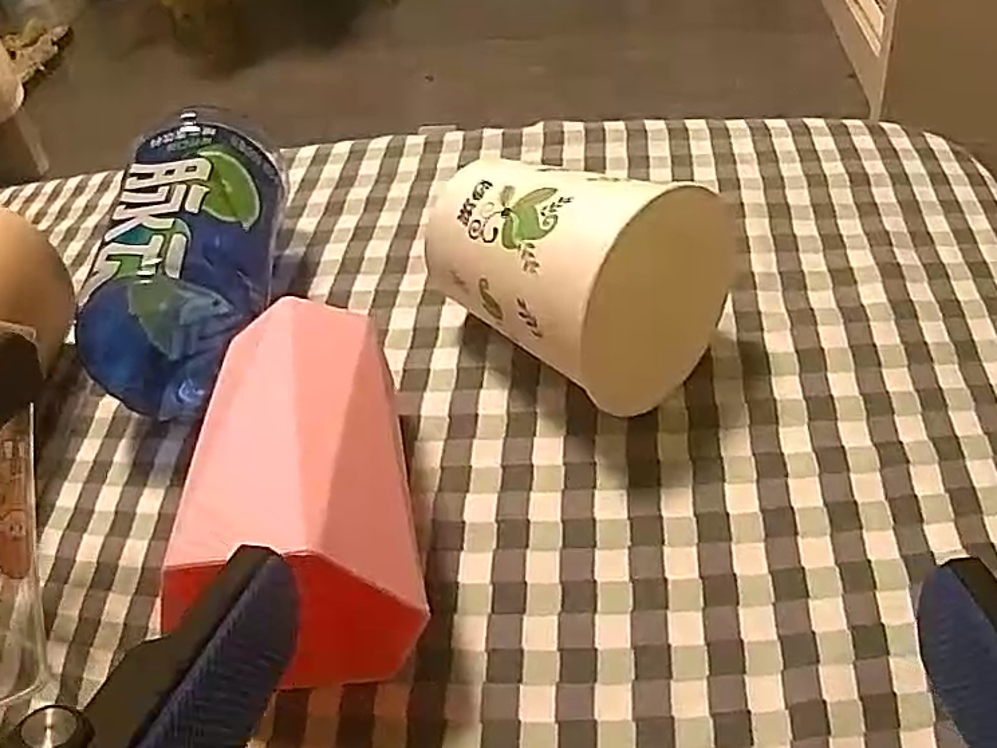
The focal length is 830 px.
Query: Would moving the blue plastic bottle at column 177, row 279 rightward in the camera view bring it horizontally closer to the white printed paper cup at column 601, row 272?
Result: yes
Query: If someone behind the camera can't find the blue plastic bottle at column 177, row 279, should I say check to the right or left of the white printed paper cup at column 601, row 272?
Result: left
